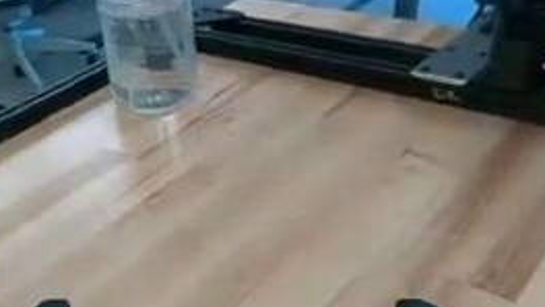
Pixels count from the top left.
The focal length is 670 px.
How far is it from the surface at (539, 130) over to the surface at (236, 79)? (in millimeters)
roughly 287 mm
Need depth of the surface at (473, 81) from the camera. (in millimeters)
It's roughly 619 mm from the lens.
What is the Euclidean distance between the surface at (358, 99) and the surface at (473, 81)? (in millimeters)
Somewhere around 100 mm.
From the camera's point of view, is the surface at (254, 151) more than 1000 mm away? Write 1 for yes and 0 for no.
0
